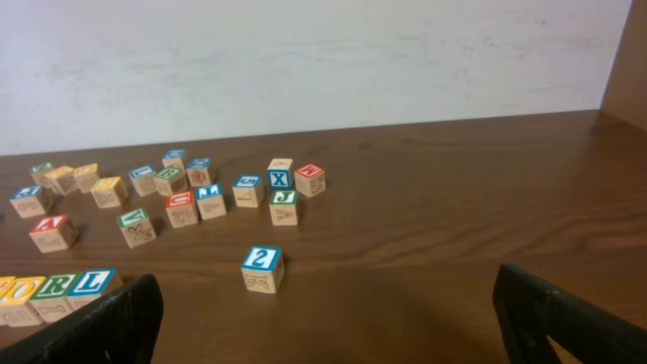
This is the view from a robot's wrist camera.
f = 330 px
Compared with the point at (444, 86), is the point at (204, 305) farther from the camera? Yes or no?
No.
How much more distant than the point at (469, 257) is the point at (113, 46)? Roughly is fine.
211 millimeters.
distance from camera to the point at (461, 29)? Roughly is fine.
545 millimeters.
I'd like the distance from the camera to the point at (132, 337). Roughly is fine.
79 millimeters.
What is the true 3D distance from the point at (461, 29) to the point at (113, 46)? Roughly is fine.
576 millimeters.
